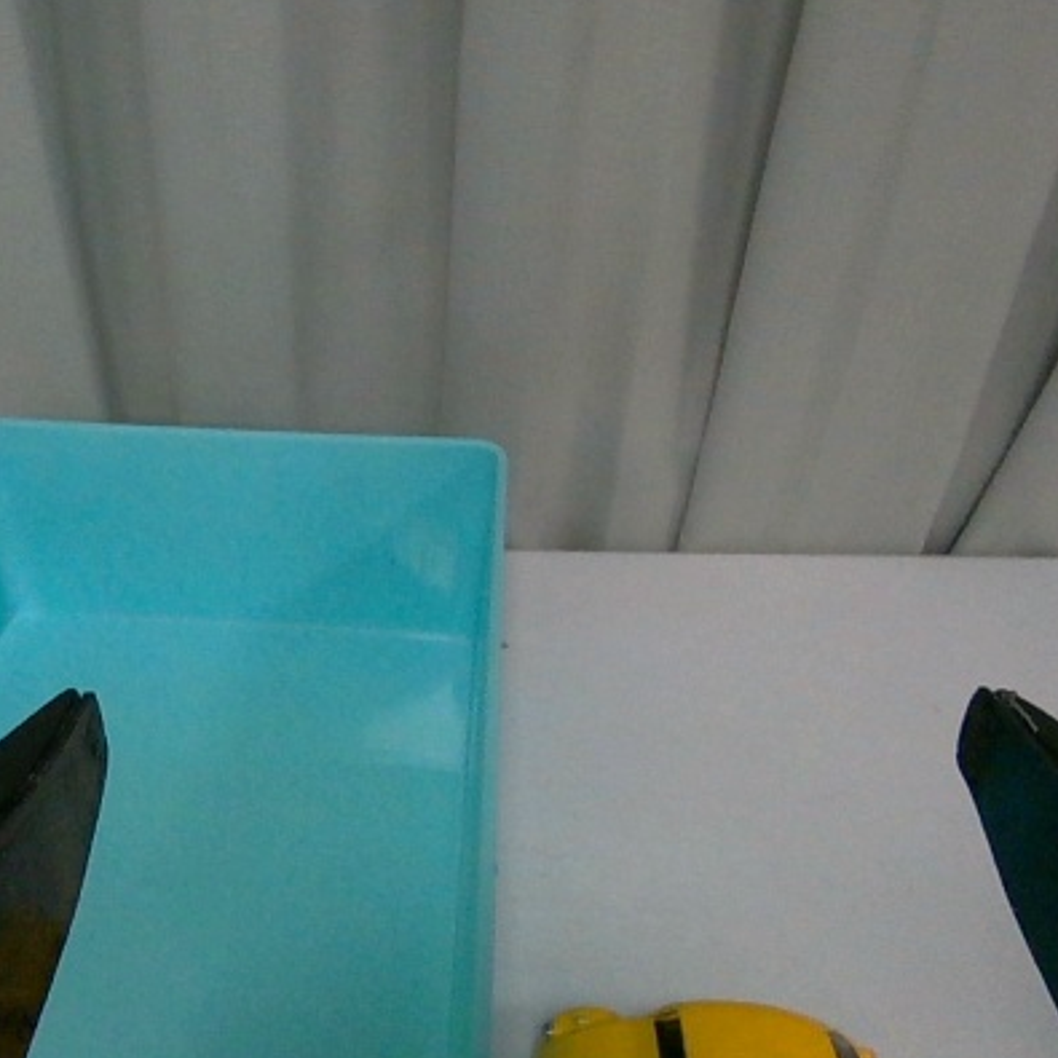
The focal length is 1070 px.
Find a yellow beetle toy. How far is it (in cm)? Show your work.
Location: (695, 1048)
Opposite edges: (537, 1051), (866, 1051)
Size in the image = 866 - 537 = 329 px
True size ≈ 9.2 cm
Distance from the camera = focal length × true size / size in the image = 1070 × 9.2 / 329 = 29.9 cm
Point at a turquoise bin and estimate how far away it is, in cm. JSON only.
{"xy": [271, 603], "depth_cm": 49.9}
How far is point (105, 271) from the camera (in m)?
0.483
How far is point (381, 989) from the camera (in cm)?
35.0
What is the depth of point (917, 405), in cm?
50.3
